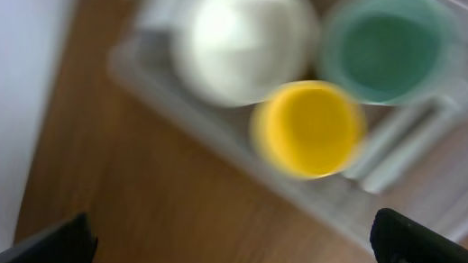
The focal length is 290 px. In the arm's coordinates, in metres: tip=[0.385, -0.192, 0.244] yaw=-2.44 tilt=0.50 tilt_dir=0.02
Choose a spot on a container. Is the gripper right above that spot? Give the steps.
Container: at (464, 180)
Going straight down, the gripper lands at: (311, 137)
Offset right in the picture ≈ 0.135 m
Offset up in the picture ≈ -0.048 m
Picture right, in the arm's axes = (cos(yaw), sin(yaw)) = (cos(-2.44), sin(-2.44)) = (-0.764, -0.645)
Picture up, in the arm's axes = (-sin(yaw), cos(yaw)) = (0.645, -0.764)
Move = offset right · picture right + offset up · picture up = 0.135 · (-0.764, -0.645) + (-0.048) · (0.645, -0.764) = (-0.134, -0.050) m
New position = tip + move = (0.385, -0.192) + (-0.134, -0.050) = (0.251, -0.242) m
Length of the move = √((-0.134)² + (-0.050)²) = 0.143 m
Lined up (within 0.02 m)? 0.143 ≥ 0.02, so no
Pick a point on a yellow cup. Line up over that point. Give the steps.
Yellow cup: at (308, 122)
Going straight down, the gripper lands at: (311, 137)
Offset right in the picture ≈ -0.003 m
Offset up in the picture ≈ 0.012 m
Picture right, in the arm's axes = (cos(yaw), sin(yaw)) = (cos(-2.44), sin(-2.44)) = (-0.764, -0.645)
Picture up, in the arm's axes = (-sin(yaw), cos(yaw)) = (0.645, -0.764)
Move = offset right · picture right + offset up · picture up = -0.003 · (-0.764, -0.645) + 0.012 · (0.645, -0.764) = (0.010, -0.007) m
New position = tip + move = (0.385, -0.192) + (0.010, -0.007) = (0.395, -0.199) m
Length of the move = √(0.010² + (-0.007)²) = 0.012 m
Lined up before the move (within 0.02 m)? 0.012 < 0.02, so yes
